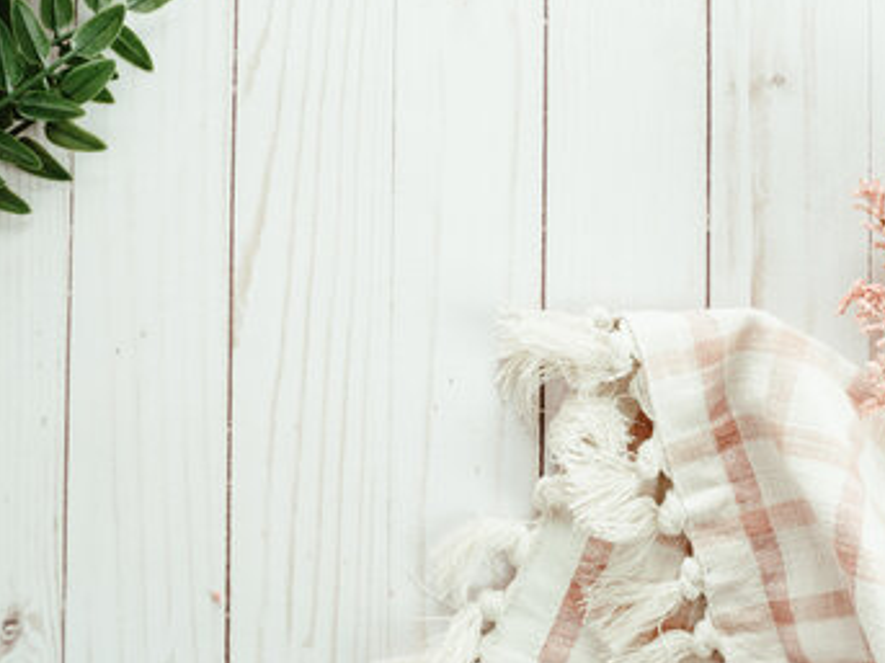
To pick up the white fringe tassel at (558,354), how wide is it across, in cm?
about 4.1 cm
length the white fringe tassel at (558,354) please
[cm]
about 7.0 cm
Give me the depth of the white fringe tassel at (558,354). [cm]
about 77.2 cm
